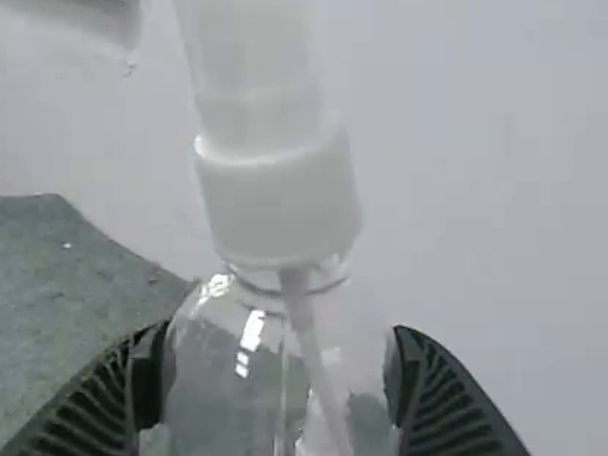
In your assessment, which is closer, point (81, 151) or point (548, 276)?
point (548, 276)

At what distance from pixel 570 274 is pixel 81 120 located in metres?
0.497

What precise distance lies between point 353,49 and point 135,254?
0.321m

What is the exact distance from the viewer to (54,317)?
548 millimetres

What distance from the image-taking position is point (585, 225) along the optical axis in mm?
426

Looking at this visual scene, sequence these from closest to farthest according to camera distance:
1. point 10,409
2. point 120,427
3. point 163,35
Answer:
point 120,427 → point 10,409 → point 163,35

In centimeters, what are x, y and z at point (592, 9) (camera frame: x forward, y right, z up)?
(40.3, 17.6, 13.3)

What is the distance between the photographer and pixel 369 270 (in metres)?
0.526

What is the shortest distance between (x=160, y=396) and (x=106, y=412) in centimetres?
1.6

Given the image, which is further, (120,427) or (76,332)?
(76,332)

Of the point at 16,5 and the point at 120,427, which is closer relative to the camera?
the point at 120,427

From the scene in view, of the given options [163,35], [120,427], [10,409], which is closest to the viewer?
[120,427]

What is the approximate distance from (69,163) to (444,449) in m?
0.682

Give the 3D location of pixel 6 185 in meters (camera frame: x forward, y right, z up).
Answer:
(0.783, -0.354, 0.051)

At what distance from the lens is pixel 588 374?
0.447 metres

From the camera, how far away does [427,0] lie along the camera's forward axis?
458 millimetres

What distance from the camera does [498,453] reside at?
0.300 ft

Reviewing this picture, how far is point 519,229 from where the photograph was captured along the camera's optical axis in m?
0.450

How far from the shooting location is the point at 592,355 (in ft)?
1.451

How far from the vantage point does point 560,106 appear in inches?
16.62

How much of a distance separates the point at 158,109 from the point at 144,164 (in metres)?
0.060

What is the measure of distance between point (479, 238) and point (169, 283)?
12.03 inches

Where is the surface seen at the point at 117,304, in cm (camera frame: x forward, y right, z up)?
(58.3, -16.4, -6.7)
